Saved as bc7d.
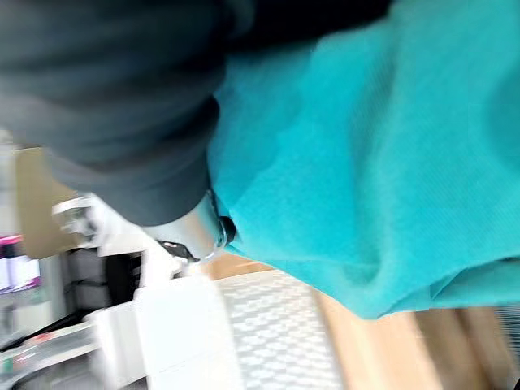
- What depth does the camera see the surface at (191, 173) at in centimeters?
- 9.6 cm
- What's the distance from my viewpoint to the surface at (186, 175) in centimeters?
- 9.4 cm
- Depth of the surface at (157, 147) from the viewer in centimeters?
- 7.7 cm
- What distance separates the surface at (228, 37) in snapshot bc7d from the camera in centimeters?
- 7.1 cm
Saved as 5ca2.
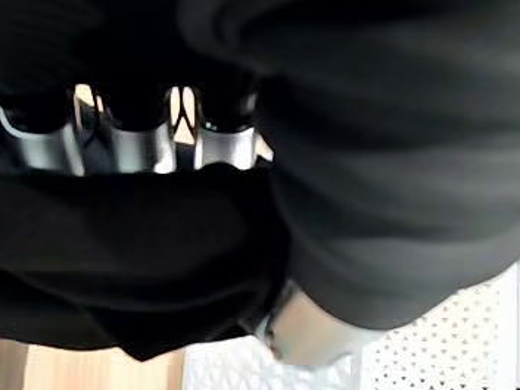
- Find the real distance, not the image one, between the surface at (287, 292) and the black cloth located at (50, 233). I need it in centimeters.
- 5.2 cm
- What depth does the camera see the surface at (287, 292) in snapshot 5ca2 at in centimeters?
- 9.5 cm
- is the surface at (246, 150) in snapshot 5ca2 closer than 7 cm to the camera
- no
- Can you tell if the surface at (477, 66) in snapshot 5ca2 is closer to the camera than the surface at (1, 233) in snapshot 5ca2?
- yes
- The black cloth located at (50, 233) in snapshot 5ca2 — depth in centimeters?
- 8.9 cm
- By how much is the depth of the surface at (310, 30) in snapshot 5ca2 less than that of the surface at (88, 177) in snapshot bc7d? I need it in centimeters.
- 2.4 cm
